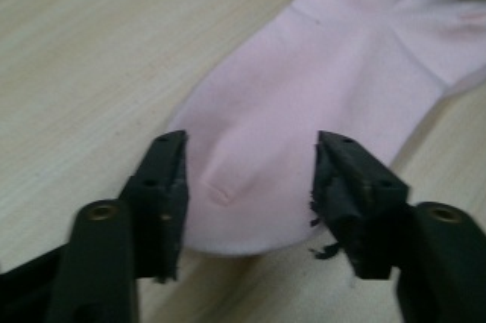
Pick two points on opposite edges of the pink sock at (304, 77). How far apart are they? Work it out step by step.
Real span ≈ 7.5 cm
Opposite edges: (261, 31), (375, 155)
Apparent span = √((375 - 261)² + (155 - 31)²) = 168 px
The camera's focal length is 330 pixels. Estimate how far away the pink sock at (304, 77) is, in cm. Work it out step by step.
Distance = focal length · real span / apparent span = 330 · 7.5 / 168 = 14.7 cm
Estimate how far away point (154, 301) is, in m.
0.116
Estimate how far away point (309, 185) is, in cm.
11.1
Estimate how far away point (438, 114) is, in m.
0.152
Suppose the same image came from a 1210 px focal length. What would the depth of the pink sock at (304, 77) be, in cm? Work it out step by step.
Distance = focal length · real span / apparent span = 1210 · 7.5 / 168 = 54.0 cm
